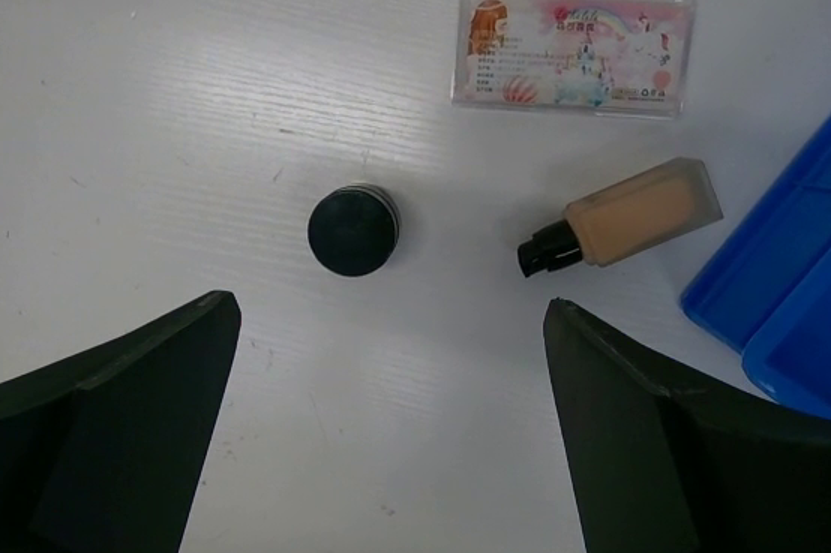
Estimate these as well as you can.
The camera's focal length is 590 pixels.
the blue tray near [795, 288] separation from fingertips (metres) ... 0.185
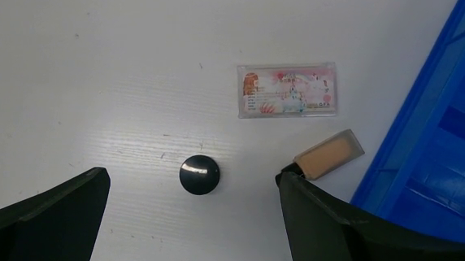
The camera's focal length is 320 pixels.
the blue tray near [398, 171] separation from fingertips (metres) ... 0.235
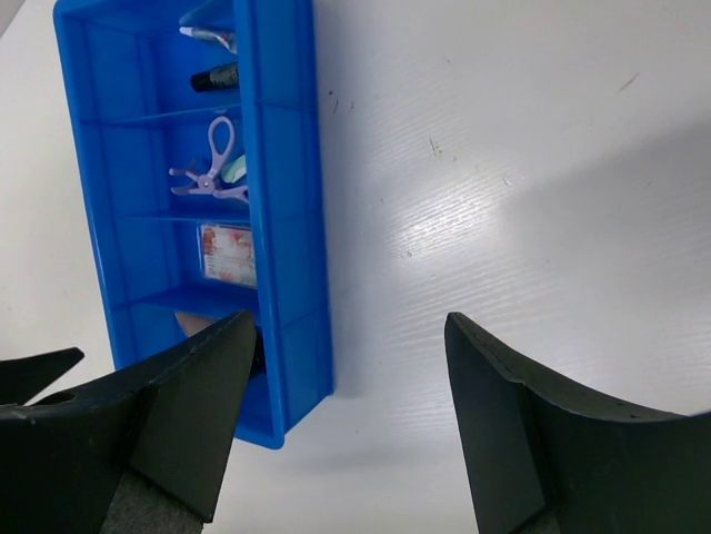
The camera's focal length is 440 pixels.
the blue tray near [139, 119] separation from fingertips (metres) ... 0.326
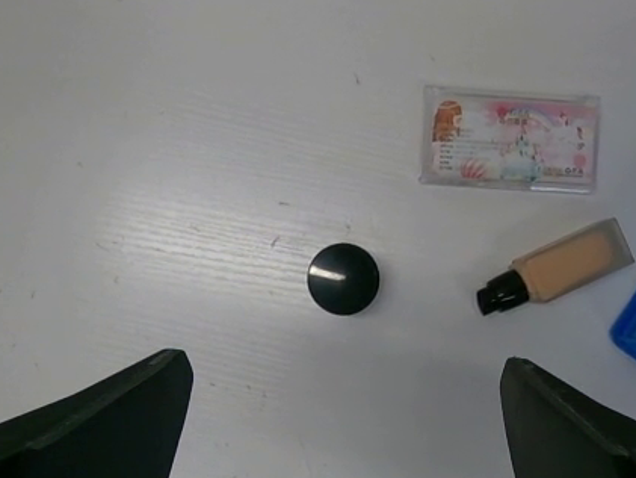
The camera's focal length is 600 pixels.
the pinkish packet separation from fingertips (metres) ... 0.288
